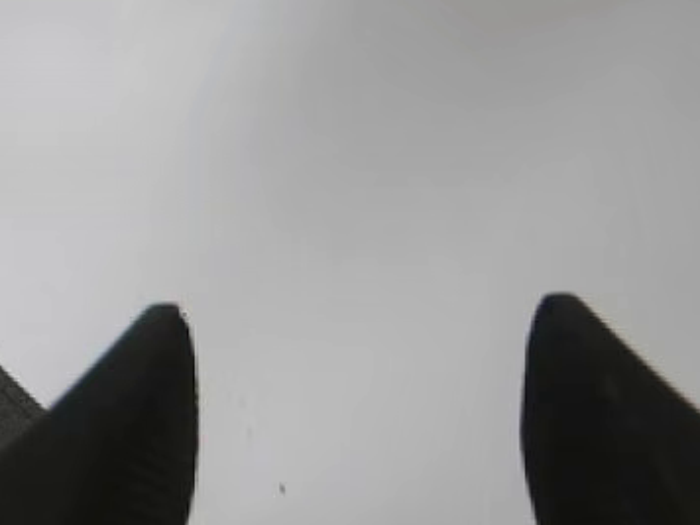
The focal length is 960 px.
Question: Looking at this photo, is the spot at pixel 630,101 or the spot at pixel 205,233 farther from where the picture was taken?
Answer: The spot at pixel 205,233, by depth.

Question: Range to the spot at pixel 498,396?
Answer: Around 21.0 cm.

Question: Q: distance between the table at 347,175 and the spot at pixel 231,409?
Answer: It comes to 6.4 cm.

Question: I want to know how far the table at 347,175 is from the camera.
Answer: Approximately 22.0 cm.

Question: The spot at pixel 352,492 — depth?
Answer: 22.5 cm.

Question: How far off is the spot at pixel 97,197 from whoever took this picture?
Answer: Somewhere near 24.9 cm.

